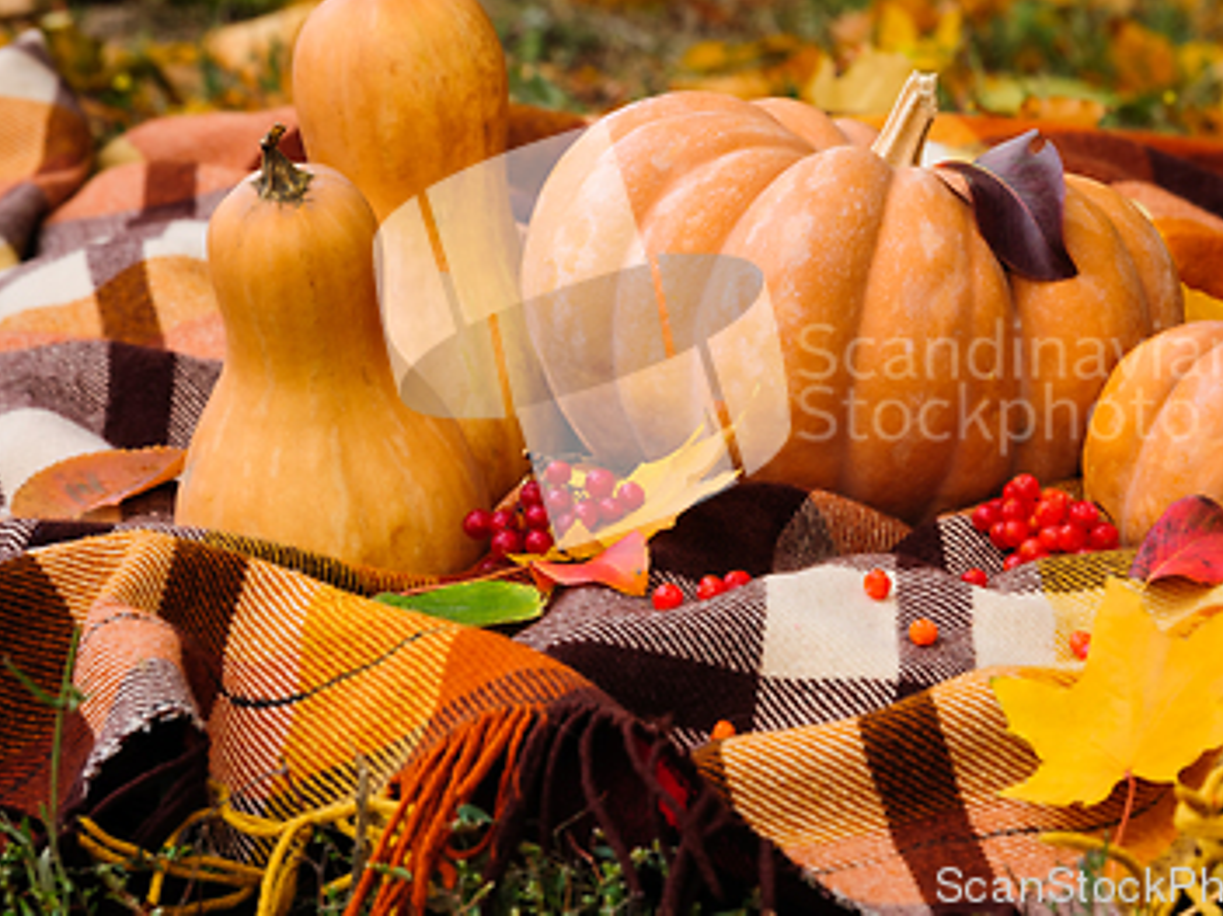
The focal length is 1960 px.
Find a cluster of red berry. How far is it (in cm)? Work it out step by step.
Location: (552, 510)
Endpoints: (472, 538), (635, 482)
Span in pixels = sqrt((635 - 472)^2 + (538 - 482)^2) = 172 px
Actual span: about 7.3 cm
Distance = focal length * actual span / span in pixels = 1960 * 7.3 / 172 = 83.2 cm
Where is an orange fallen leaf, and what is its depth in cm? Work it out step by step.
Location: (95, 482)
Endpoints: (12, 506), (186, 454)
Span in pixels = sqrt((186 - 12)^2 + (506 - 454)^2) = 182 px
Actual span: about 8.0 cm
Distance = focal length * actual span / span in pixels = 1960 * 8.0 / 182 = 86.2 cm
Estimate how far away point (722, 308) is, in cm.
83.4
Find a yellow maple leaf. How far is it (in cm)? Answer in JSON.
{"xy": [1134, 701], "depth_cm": 66.5}
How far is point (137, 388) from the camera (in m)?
0.949
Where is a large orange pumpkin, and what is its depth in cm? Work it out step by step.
Location: (834, 294)
Endpoints: (534, 231), (1175, 322)
Span in pixels = sqrt((1175 - 534)^2 + (322 - 231)^2) = 647 px
Actual span: about 28.0 cm
Distance = focal length * actual span / span in pixels = 1960 * 28.0 / 647 = 84.8 cm
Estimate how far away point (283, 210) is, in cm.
76.5
